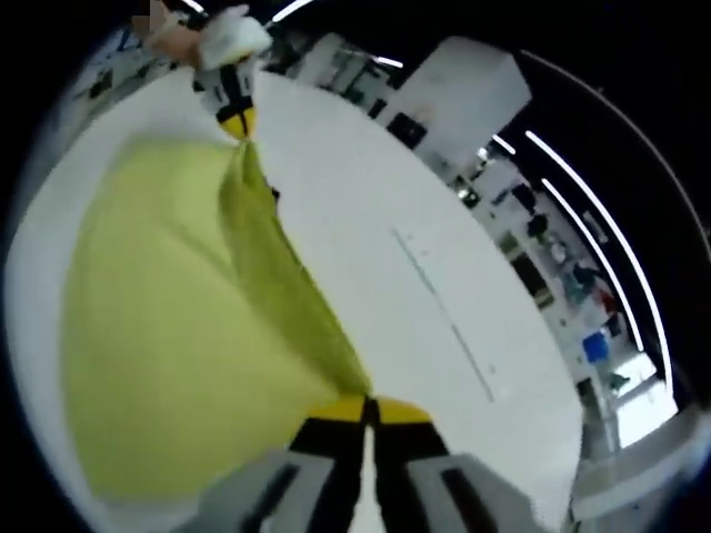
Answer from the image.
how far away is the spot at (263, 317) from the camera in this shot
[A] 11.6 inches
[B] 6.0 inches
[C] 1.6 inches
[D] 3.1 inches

[B]

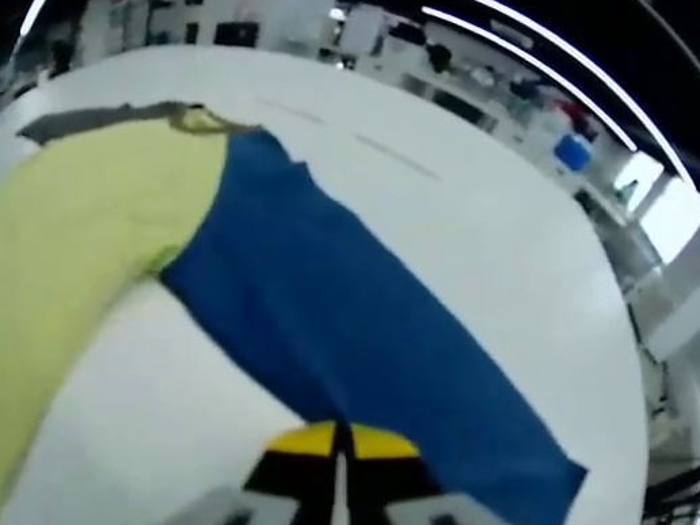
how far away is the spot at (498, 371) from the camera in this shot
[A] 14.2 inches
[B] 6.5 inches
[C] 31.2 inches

[B]

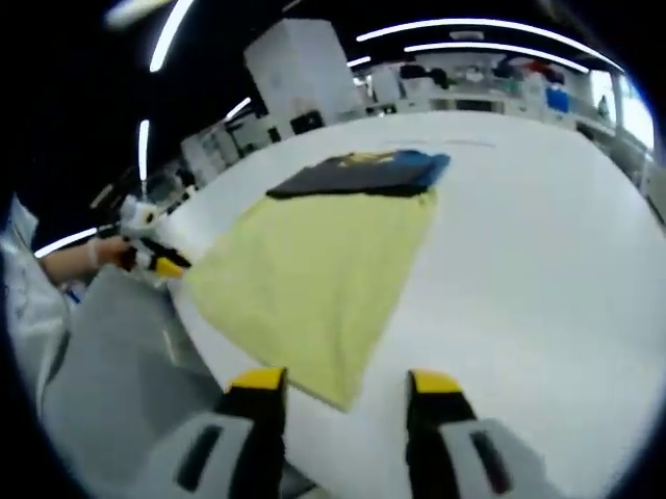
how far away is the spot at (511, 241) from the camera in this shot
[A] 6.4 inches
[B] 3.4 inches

[A]

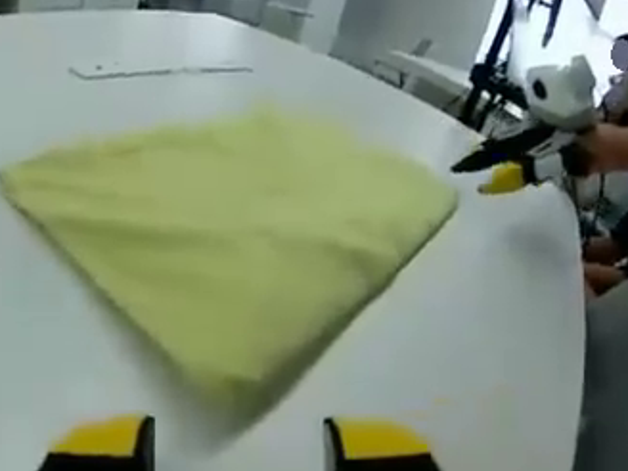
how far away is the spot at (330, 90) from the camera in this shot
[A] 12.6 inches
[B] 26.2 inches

[B]

